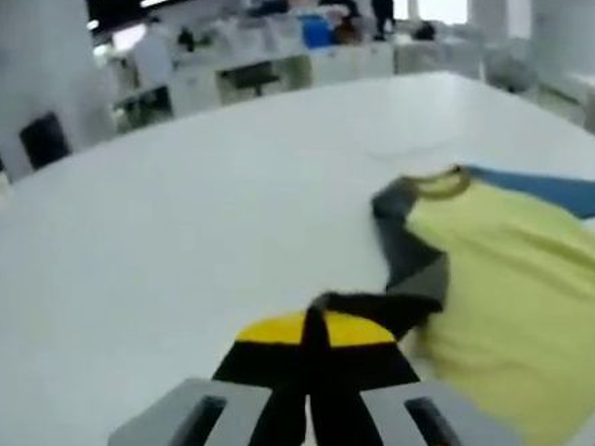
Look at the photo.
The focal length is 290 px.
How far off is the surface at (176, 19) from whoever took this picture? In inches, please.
Looks like 195.0 in.
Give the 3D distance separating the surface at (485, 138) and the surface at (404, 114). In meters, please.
roughly 0.232 m
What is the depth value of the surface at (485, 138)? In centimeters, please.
The surface at (485, 138) sits about 53.8 cm away.
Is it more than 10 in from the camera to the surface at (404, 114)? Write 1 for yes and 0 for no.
1
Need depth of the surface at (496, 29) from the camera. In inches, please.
The surface at (496, 29) sits about 103.6 in away.
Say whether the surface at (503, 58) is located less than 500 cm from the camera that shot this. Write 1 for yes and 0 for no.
1
